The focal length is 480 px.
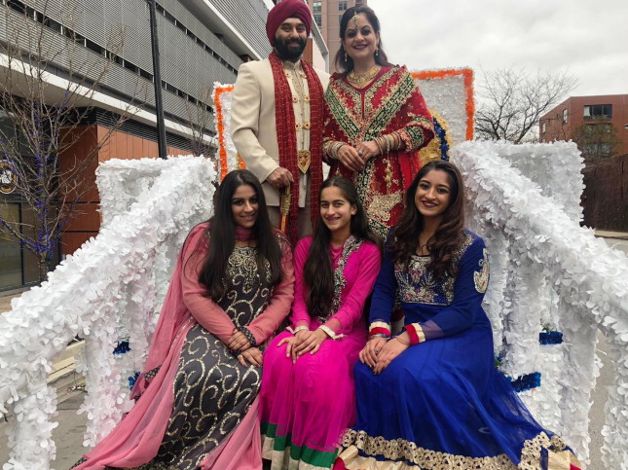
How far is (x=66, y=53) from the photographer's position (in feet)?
31.0

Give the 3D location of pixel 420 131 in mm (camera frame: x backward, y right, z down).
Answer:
(-2734, 607, -590)

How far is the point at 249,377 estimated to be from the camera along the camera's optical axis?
206cm

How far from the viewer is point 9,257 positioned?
32.9 ft

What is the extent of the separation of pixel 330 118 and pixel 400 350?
1491 millimetres

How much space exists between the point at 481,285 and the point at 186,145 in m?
15.3

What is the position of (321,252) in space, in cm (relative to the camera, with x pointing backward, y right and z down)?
(-241, 4, 9)

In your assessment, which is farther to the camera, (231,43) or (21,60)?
(231,43)

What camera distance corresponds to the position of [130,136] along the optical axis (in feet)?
40.4

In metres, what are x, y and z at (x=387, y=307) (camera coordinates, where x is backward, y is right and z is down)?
(-2.29, 0.36, 0.35)

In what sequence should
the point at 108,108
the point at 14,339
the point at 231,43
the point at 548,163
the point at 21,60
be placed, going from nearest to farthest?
the point at 14,339
the point at 548,163
the point at 21,60
the point at 108,108
the point at 231,43

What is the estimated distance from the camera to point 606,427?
5.33ft

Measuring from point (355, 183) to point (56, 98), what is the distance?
30.2ft

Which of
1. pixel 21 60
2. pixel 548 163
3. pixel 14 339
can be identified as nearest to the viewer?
pixel 14 339

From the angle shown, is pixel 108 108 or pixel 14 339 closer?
pixel 14 339

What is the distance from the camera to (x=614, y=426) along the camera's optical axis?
1.59m

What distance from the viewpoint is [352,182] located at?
2805 millimetres

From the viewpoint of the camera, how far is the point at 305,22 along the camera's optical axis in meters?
2.86

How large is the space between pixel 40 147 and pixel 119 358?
14.6 ft

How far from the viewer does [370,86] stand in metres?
2.80

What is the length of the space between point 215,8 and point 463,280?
1740cm

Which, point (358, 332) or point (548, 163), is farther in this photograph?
point (548, 163)

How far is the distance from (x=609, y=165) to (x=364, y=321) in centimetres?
3236
